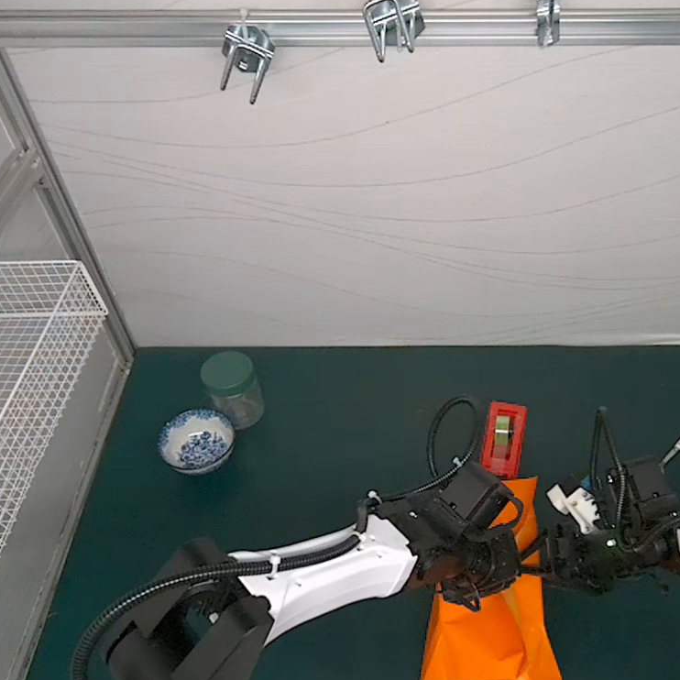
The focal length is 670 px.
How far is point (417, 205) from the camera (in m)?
1.049
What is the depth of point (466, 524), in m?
0.692
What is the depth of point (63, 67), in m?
0.892
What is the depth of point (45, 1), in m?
0.825
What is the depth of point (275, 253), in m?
1.099
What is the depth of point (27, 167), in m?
0.939
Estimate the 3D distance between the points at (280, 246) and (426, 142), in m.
0.299
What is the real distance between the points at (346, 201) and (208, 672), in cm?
78.2
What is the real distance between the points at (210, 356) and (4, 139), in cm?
39.9
